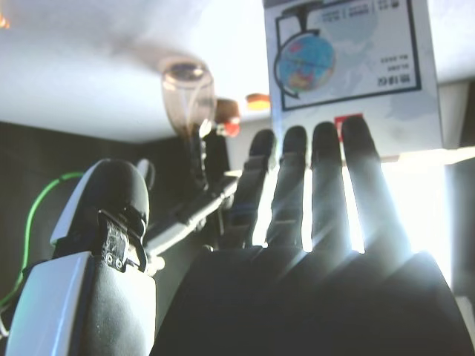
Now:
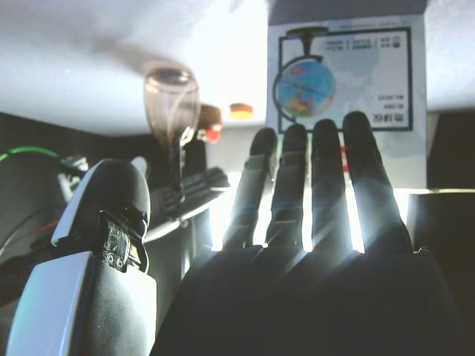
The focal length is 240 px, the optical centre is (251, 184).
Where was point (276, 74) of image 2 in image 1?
[275, 54]
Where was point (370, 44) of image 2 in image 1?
[367, 8]
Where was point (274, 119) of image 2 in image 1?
[277, 98]
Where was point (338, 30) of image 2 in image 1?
[333, 1]
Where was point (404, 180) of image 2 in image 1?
[418, 142]
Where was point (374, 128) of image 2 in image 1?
[380, 92]
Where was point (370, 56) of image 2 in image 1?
[369, 21]
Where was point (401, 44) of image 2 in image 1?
[400, 3]
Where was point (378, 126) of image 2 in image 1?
[383, 90]
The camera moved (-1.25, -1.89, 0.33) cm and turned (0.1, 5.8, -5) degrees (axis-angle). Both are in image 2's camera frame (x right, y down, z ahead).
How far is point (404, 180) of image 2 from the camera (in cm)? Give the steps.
Match in image 1: (418, 142)
Lens distortion: small
With the camera's turn undone = (418, 142) rotated by (-0.1, -5.8, 5) degrees = (387, 158)
Disparity in y = 158 − 180 = -22 px
Pixels from centre = 158 − 184 = -26 px
Depth = (focal length × move down − pixels from centre × move ahead) / disparity = (240 × (-1.89) − (-26) × 0.33) / (-22) = (-453.6 − (-8.58)) / (-22) = -445.02 / (-22) = 20.2 cm
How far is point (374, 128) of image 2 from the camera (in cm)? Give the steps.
Match in image 1: (380, 92)
Lens distortion: small
With the camera's turn undone = (380, 92) rotated by (-0.1, -5.8, 5) degrees = (357, 107)
Disparity in y = 107 − 128 = -21 px
Pixels from centre = 107 − 184 = -77 px
Depth = (focal length × move down − pixels from centre × move ahead) / disparity = (240 × (-1.89) − (-77) × 0.33) / (-21) = (-453.6 − (-25.41)) / (-21) = -428.19 / (-21) = 20.4 cm
